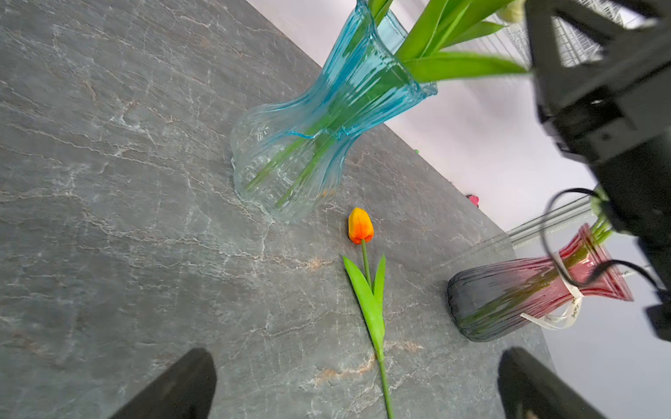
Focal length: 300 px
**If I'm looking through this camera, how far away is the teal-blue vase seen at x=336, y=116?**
Approximately 24.3 cm.

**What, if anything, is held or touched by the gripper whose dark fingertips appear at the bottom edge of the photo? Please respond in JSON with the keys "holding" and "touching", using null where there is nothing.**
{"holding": null, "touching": null}

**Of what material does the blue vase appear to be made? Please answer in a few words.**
Translucent, tinted glass

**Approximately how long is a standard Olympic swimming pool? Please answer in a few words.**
Approximately 50 metres

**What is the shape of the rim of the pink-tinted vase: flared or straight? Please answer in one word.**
Flared

